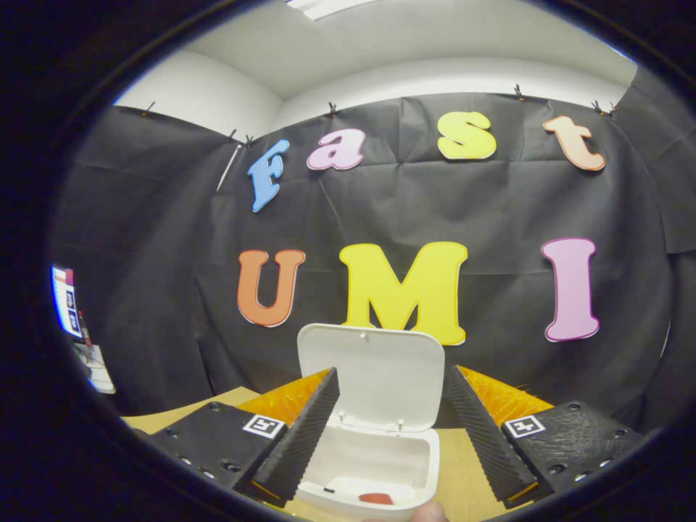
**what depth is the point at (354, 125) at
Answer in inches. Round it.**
31 inches.

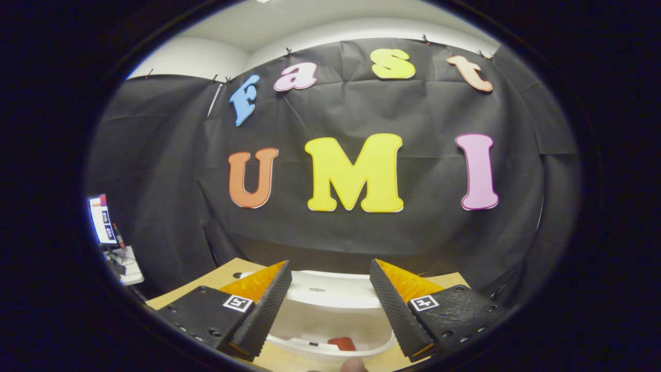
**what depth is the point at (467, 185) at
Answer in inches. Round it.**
16 inches.

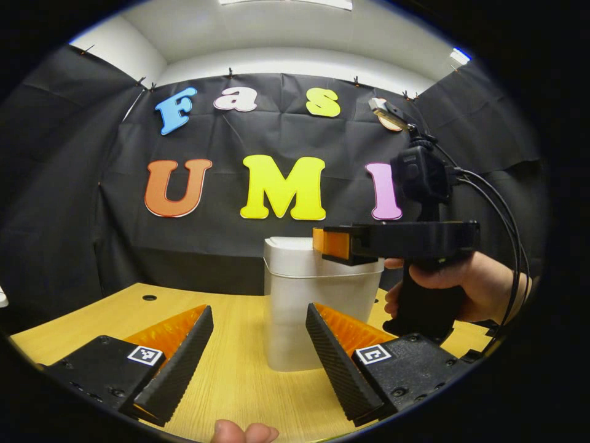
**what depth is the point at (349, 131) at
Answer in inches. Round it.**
32 inches.

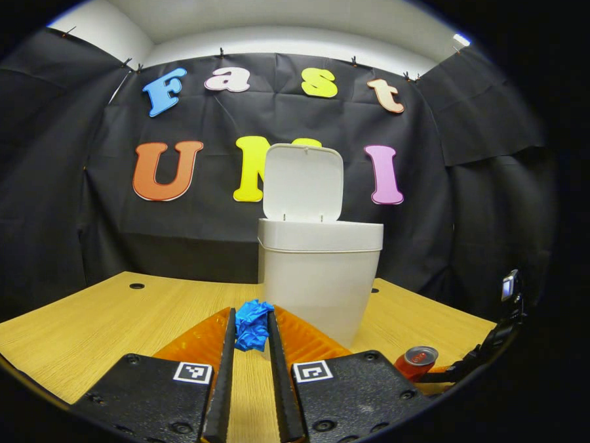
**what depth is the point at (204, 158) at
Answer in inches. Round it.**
27 inches.

